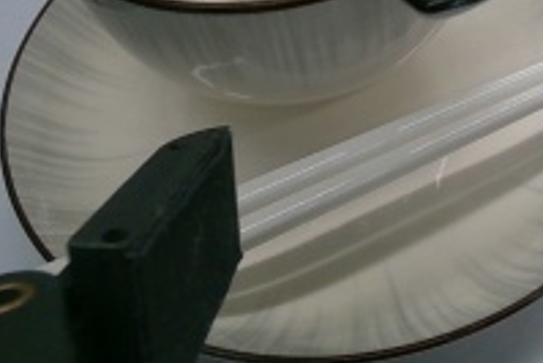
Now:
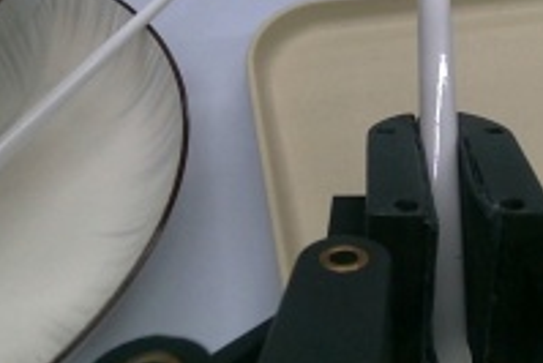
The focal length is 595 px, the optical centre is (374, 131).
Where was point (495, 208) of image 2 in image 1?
on the gripper
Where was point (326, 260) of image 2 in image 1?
on the gripper
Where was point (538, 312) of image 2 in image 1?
on the gripper
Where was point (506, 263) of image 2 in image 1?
on the gripper
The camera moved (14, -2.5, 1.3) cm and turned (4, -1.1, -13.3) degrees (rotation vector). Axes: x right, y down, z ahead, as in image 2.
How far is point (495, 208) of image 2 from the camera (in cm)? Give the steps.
In image 1: it moves with the camera, so can't triangulate
Depth by eye ≈ 7.6 cm
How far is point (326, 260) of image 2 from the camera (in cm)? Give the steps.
In image 1: it moves with the camera, so can't triangulate
Depth by eye ≈ 7.1 cm
